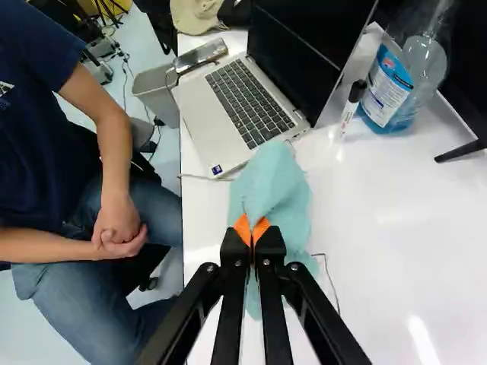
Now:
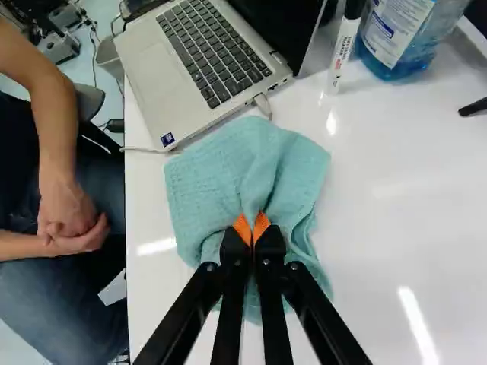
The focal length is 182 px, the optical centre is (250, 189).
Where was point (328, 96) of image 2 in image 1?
[336, 143]
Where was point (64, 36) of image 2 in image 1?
[100, 65]
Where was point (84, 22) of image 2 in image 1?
[117, 53]
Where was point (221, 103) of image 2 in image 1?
[257, 145]
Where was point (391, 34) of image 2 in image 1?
[381, 106]
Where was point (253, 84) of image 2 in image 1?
[281, 132]
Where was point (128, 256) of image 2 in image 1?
[187, 256]
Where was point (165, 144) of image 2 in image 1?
[215, 173]
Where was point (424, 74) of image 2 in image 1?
[409, 130]
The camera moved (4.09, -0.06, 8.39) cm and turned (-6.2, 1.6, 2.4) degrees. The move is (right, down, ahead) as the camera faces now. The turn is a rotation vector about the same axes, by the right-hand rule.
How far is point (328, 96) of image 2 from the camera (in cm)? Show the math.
In image 1: (336, 143)
Lens distortion: small
Without the rotation = (336, 143) rotated by (6.2, -1.6, -2.4) degrees = (330, 119)
Parallax in y = 119 - 96 = 23 px
Pixels from centre = 119 - 189 = -70 px
Depth = (focal length · move down - pixels from centre · move ahead) / parallax = (182 · (-0.06) - (-70) · 8.39) / 23 = (-10.92 - (-587.3)) / 23 = 576.38 / 23 = 25.1 cm
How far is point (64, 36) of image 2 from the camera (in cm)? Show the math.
In image 1: (100, 65)
Lens distortion: too large to triangulate
Depth ≈ 163.9 cm
